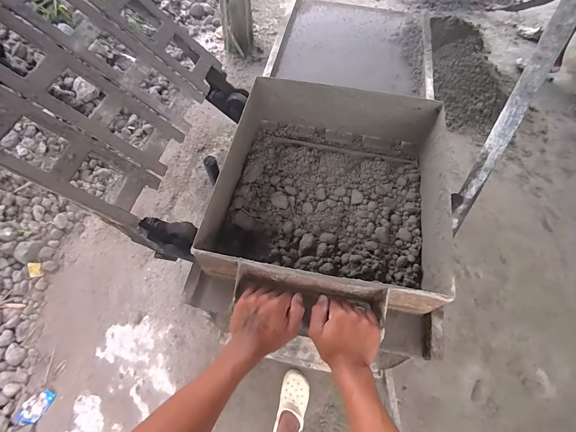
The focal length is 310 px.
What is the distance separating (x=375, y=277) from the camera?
64.5 cm

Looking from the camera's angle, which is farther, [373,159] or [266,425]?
[266,425]

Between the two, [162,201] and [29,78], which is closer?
[29,78]

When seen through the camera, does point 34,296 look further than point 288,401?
Yes

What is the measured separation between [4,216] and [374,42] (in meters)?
1.966

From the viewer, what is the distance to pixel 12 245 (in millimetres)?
1511

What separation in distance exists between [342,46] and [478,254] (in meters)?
1.225

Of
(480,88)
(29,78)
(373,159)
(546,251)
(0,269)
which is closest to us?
(29,78)

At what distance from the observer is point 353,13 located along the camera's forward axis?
1180 mm

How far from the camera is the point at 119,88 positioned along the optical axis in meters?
0.602

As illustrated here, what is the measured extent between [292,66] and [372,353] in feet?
2.918

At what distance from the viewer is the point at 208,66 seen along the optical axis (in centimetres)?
77.5

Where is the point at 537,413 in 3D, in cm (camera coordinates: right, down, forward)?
(104.4, 82.6, 134.5)

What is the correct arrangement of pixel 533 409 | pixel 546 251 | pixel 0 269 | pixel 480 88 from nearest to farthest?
pixel 533 409, pixel 0 269, pixel 546 251, pixel 480 88

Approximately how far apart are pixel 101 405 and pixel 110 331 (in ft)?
0.924

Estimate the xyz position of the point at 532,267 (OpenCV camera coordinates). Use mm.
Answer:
(1254, 262, 1624)

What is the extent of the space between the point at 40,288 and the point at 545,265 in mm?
2581

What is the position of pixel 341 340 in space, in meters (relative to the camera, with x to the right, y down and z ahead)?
(0.081, 0.191, 0.481)

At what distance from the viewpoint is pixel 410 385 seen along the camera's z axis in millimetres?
1338

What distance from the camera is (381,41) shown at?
1.094 m

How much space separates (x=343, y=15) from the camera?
3.827 ft

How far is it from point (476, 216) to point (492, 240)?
5.76 inches

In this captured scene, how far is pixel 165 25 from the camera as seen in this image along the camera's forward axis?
718mm
